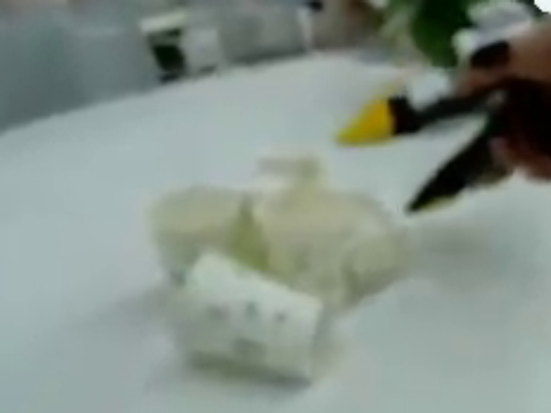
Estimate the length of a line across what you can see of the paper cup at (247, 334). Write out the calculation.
Physical span ≈ 6.0 cm
Edges: (233, 366), (272, 282)
Span in the image = √((272 − 233)² + (366 − 282)²) = 93 px
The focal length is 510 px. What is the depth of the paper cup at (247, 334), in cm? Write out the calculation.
Depth = focal length × physical span ÷ span in the image = 510 × 6.0 ÷ 93 = 32.9 cm
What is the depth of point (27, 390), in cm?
31.7
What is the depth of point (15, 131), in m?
0.943
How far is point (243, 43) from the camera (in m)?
2.689
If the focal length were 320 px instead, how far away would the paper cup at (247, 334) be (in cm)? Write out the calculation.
Depth = focal length × physical span ÷ span in the image = 320 × 6.0 ÷ 93 = 20.6 cm
